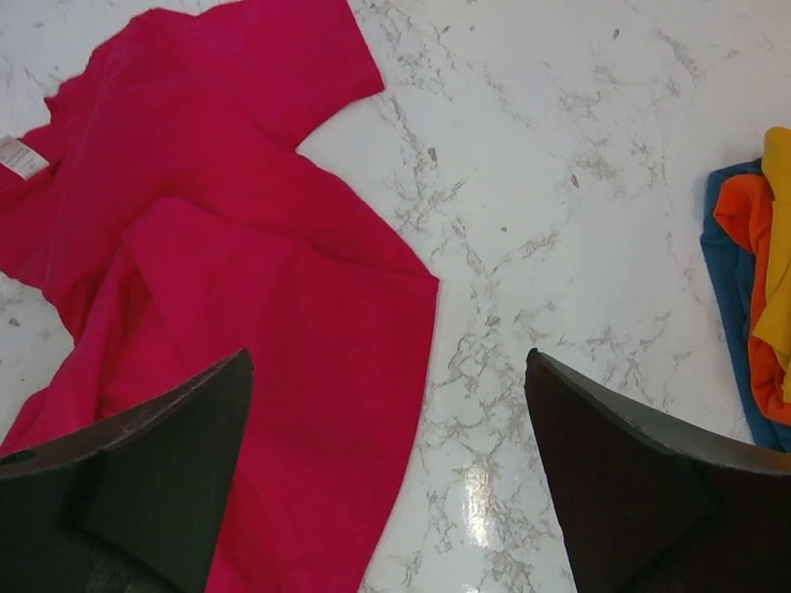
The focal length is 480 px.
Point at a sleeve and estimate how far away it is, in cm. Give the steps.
Position in the image: (294, 61)
Edges: (227, 85), (357, 27)
Size in the image = sqrt((357 - 227)^2 + (85 - 27)^2) = 142 px
Physical size ≈ 14.1 cm
Distance from the camera = focal length * physical size / size in the image = 480 * 14.1 / 142 = 47.7 cm
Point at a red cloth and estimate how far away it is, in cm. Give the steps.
Position in the image: (182, 240)
Edges: (46, 296), (435, 296)
Size in the image = 435 - 46 = 389 px
Physical size ≈ 28.8 cm
Distance from the camera = focal length * physical size / size in the image = 480 * 28.8 / 389 = 35.5 cm
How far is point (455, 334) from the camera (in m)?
0.39
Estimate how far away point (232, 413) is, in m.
0.13
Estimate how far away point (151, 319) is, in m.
0.35
